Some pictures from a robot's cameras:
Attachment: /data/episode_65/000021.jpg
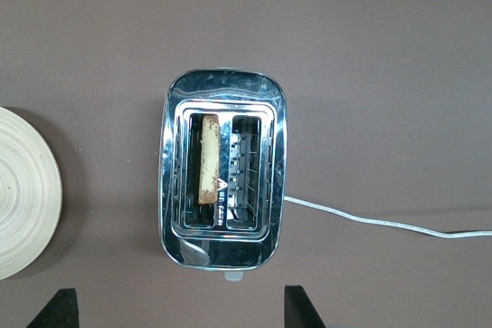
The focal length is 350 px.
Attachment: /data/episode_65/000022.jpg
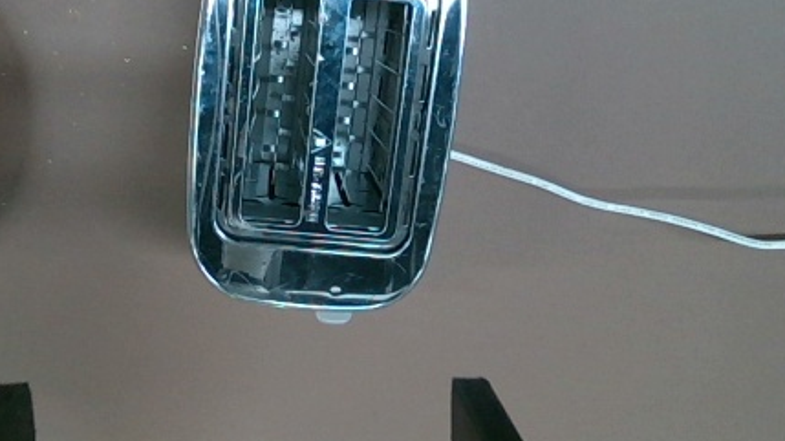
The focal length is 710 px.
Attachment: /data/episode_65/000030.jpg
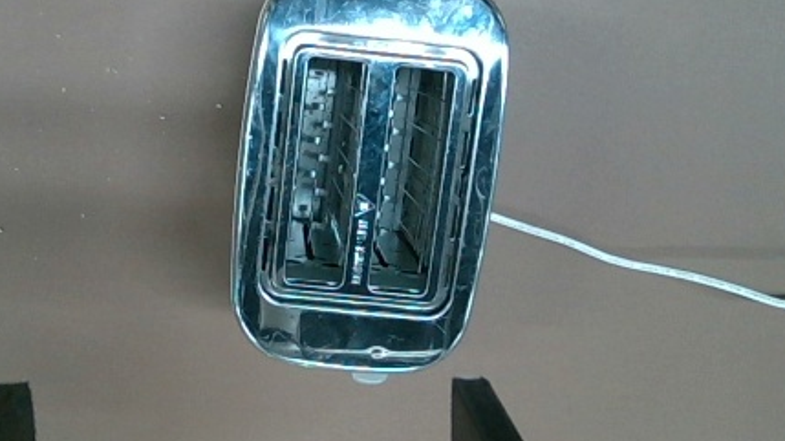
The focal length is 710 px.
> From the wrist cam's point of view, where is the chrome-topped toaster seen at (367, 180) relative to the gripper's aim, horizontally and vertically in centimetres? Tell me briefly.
Adjust 5.9 cm to the right and 0.2 cm up.
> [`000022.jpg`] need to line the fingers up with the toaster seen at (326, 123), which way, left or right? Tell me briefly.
Hmm, right.
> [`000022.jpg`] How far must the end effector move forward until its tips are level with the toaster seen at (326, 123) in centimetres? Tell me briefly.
Approx. 25.8 cm.
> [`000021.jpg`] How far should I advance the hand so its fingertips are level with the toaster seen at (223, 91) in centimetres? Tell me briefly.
27.2 cm in the pointing direction.
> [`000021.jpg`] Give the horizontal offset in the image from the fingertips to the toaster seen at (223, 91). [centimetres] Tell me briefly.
Roughly 3.6 cm to the right.
